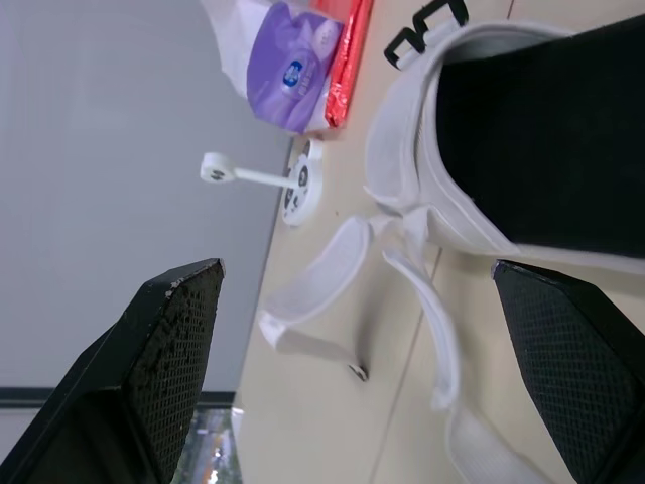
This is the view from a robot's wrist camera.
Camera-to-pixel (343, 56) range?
Pixel (343, 56) is at a depth of 43.3cm.
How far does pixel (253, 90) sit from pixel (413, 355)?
The Euclidean distance from pixel (413, 355) to pixel (253, 90) measures 33.6cm.
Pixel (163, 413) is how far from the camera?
In camera coordinates, pixel (163, 413) has a depth of 6.5cm.
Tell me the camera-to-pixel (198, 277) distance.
In camera coordinates, pixel (198, 277) has a depth of 8.1cm.
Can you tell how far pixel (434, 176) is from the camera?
From the lens, pixel (434, 176) is about 16.1cm away.
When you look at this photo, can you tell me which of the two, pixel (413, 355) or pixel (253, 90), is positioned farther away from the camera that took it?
Looking at pixel (413, 355) and pixel (253, 90), the one further back is pixel (253, 90).
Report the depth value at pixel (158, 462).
Pixel (158, 462) is at a depth of 6.4cm.
